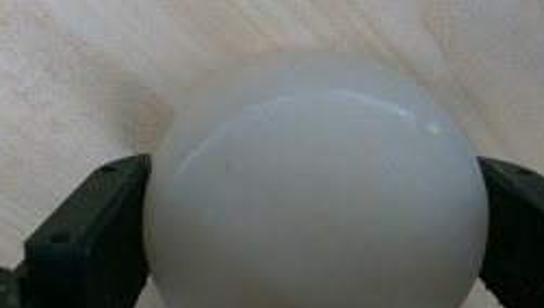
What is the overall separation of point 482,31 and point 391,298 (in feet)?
0.226

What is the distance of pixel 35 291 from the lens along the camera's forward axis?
6.5 centimetres

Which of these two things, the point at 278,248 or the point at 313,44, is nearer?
the point at 278,248

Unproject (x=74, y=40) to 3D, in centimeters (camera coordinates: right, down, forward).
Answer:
(-4.4, -2.5, 10.4)

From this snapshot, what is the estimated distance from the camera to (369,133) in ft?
0.239

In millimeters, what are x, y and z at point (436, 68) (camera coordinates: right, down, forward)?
(39, -20, 113)

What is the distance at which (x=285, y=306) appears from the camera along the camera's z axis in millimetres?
79

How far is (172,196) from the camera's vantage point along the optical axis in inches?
3.04

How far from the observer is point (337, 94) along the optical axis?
7.3 centimetres

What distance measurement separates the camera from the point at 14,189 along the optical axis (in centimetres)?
11.4

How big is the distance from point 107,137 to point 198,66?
1.10 inches

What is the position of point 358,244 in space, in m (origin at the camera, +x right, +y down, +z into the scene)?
(0.014, 0.015, 0.076)

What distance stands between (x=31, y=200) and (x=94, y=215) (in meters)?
0.055

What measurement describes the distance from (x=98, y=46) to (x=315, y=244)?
0.219 ft

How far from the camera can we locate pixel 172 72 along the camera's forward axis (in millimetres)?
108

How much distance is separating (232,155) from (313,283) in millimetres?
25

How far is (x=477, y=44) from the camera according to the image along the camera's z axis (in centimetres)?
11.2

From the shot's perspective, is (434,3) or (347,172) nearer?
(347,172)

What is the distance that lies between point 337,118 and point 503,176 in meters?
0.038

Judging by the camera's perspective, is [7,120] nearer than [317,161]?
No

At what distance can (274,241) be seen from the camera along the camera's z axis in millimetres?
76
